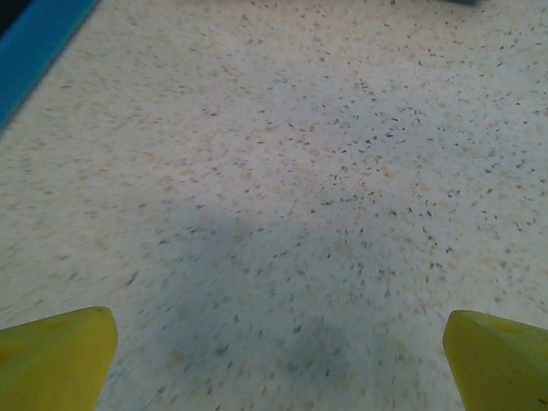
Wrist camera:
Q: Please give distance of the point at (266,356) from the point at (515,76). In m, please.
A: 0.207 metres
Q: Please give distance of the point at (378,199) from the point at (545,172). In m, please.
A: 0.085 metres
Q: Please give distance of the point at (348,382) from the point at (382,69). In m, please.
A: 0.175 metres
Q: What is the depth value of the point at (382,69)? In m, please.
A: 0.205 metres
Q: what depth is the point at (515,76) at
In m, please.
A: 0.192 metres
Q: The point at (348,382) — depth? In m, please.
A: 0.139 metres
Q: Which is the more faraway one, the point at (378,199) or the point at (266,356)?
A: the point at (378,199)
